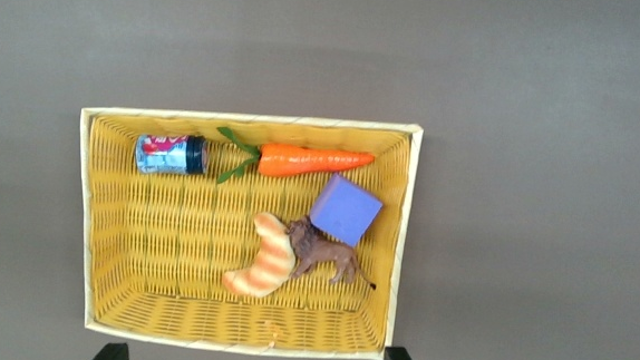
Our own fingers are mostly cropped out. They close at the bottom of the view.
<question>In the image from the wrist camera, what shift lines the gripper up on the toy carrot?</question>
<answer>Right by 0.1 inches, up by 2.6 inches</answer>
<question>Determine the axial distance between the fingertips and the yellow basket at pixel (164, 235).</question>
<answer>About 16.2 inches</answer>
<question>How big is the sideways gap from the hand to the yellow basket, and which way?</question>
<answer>Left by 6.0 inches</answer>
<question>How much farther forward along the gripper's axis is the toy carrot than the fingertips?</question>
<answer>About 14.4 inches</answer>
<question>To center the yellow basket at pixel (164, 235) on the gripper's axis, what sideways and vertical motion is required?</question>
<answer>Left by 6.0 inches, down by 1.5 inches</answer>
